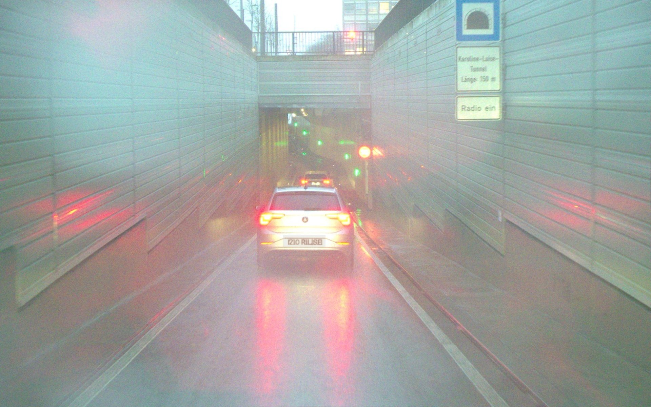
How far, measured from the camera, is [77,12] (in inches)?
441

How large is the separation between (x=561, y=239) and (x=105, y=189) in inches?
194

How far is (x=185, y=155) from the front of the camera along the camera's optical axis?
19638mm

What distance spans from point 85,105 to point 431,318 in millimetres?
4575

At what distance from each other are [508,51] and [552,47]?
232 centimetres

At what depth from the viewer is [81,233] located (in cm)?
1128

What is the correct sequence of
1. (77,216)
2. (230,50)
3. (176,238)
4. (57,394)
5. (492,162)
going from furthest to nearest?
1. (230,50)
2. (176,238)
3. (492,162)
4. (77,216)
5. (57,394)

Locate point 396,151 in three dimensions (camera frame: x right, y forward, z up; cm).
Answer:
(95, 1516, 62)

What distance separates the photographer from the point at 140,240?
15.0 metres

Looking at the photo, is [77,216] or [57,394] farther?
[77,216]

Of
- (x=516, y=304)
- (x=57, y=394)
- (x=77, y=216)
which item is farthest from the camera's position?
(x=516, y=304)

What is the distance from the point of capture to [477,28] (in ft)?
55.6

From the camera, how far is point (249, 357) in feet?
62.1

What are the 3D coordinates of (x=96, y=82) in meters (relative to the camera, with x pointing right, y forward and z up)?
(-2.36, 12.05, 1.20)

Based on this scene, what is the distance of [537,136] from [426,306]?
8.57 feet

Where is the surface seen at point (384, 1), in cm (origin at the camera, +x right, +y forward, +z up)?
(79, 1492, 252)

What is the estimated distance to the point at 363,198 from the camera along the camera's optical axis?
49.8 feet

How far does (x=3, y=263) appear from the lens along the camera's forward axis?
8607 mm

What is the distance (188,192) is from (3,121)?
11.5 m

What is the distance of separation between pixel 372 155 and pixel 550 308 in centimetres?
339

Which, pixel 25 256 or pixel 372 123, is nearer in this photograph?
pixel 25 256

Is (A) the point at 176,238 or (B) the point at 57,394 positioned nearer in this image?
(B) the point at 57,394

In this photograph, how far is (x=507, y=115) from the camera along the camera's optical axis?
49.3ft
